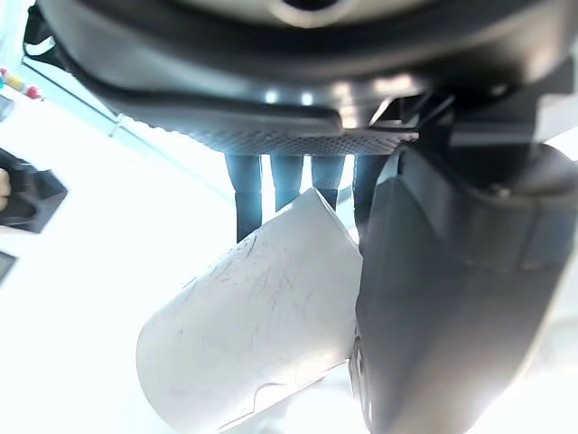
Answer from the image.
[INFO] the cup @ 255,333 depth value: 8.9 cm
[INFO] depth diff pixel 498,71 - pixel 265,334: -4.7 cm
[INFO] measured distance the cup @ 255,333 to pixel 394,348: 4.8 cm
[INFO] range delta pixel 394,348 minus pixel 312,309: -2.6 cm
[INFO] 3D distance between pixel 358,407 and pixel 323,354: 1.6 cm
